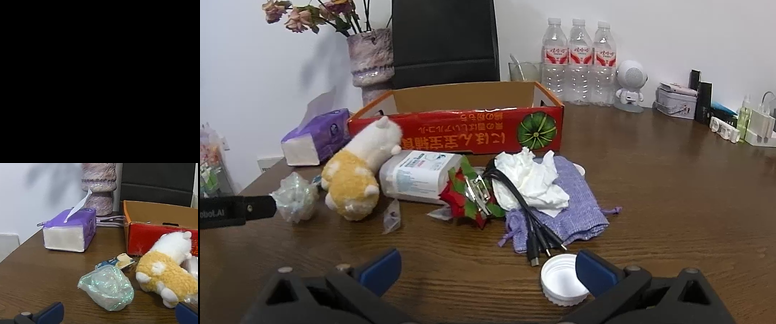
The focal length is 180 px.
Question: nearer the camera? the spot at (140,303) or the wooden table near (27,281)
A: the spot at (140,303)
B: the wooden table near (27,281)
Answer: A

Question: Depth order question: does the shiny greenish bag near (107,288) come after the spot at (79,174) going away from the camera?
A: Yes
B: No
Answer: B

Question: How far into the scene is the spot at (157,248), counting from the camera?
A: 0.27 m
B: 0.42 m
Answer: A

